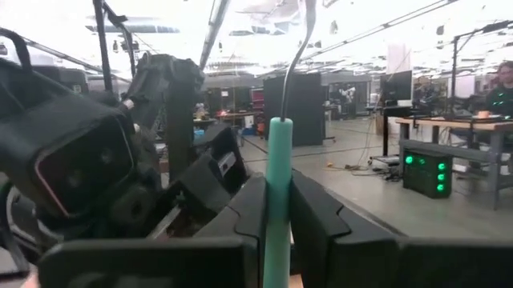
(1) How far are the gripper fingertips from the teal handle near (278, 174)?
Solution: 1.6 cm
